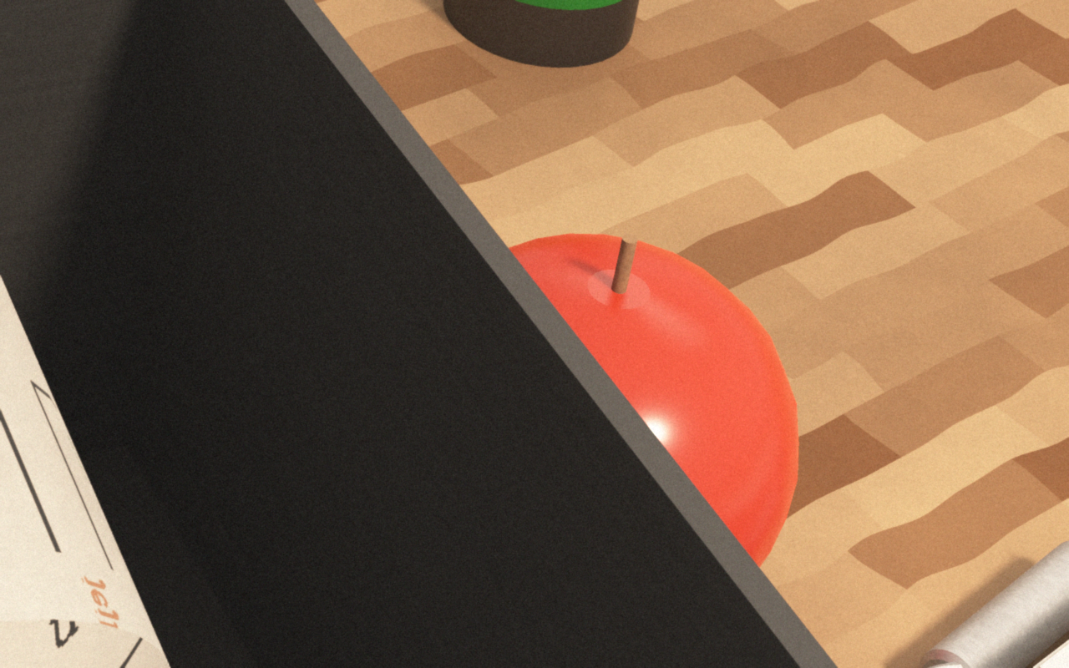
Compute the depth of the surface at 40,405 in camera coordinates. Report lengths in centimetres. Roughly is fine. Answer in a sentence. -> Along the camera's viewing axis, the surface at 40,405 is 31 centimetres out.
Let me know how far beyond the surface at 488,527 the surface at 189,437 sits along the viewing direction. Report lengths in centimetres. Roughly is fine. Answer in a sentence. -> Subtracting the depth of the surface at 488,527 from that of the surface at 189,437 gives 9 centimetres.
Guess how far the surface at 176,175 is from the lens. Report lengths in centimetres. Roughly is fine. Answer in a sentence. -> The depth of the surface at 176,175 is 48 centimetres.
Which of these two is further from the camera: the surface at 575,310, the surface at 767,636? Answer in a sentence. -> Of the surface at 575,310 and the surface at 767,636, the one farther from the camera is the surface at 575,310.
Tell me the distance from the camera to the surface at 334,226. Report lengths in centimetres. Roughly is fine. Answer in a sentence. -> The surface at 334,226 appears at a camera distance of 42 centimetres.
